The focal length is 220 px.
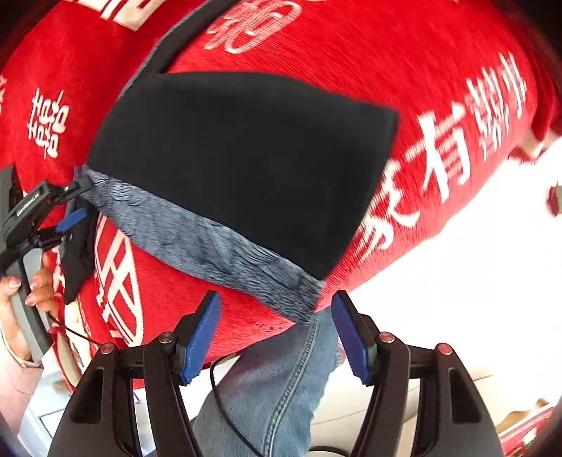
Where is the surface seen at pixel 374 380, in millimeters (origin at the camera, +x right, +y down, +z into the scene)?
(30, 43, 51)

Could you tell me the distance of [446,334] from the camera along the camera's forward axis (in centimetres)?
42.6

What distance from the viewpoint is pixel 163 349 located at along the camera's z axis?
0.215 feet

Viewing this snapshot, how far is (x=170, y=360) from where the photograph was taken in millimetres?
64

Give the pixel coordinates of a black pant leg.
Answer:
[239,165]

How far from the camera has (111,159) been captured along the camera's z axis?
0.592ft

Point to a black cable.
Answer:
(216, 394)

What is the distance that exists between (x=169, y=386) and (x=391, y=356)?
0.234 ft

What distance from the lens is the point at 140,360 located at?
6.2cm

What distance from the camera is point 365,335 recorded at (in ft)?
0.219

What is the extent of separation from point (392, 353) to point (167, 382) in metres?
0.073

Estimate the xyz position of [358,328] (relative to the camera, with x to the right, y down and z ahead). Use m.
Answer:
(0.030, 0.032, 0.071)

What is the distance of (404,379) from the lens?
4.5cm

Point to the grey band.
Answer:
(211,246)

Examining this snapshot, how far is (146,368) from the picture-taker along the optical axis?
0.055 m
